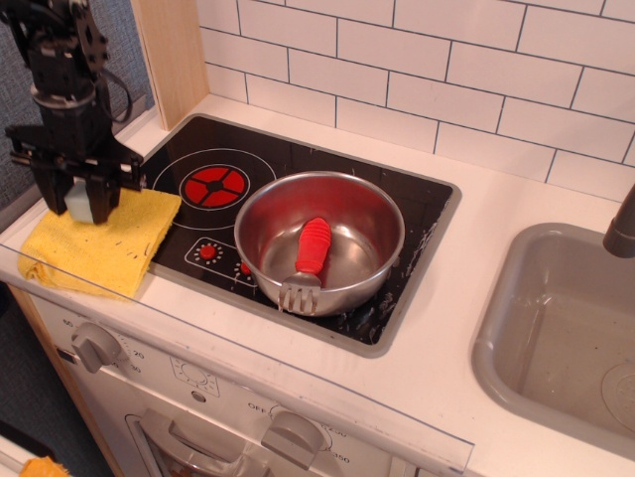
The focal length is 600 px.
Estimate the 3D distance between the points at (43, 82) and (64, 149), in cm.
5.3
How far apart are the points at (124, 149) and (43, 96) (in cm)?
6.6
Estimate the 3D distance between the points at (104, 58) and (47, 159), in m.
0.090
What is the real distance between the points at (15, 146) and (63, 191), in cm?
4.8
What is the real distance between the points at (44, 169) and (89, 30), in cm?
11.5
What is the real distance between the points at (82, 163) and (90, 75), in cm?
8.0
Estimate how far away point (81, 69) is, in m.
0.396
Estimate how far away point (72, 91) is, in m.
0.395
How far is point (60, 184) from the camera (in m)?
0.465
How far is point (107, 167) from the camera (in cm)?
44.2
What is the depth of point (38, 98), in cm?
39.6
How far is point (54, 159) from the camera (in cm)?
45.1
